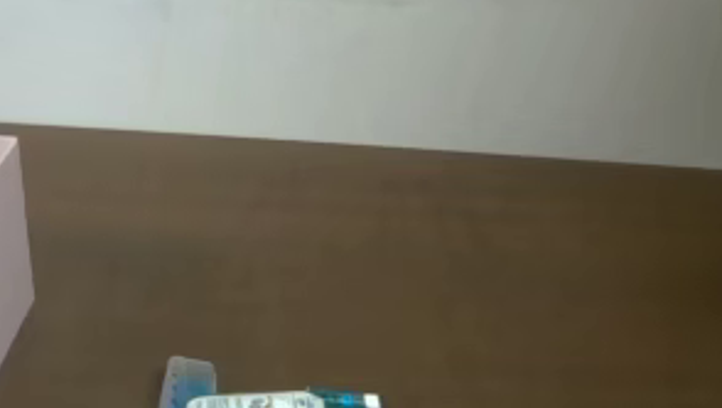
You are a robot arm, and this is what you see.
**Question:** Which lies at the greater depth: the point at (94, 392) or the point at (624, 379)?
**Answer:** The point at (624, 379).

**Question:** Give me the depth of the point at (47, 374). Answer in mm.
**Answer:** Roughly 354 millimetres.

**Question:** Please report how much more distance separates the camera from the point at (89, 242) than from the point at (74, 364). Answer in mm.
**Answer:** Roughly 99 millimetres.

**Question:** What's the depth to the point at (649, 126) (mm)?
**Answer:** Roughly 654 millimetres.

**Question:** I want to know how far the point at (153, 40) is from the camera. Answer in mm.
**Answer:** Roughly 582 millimetres.

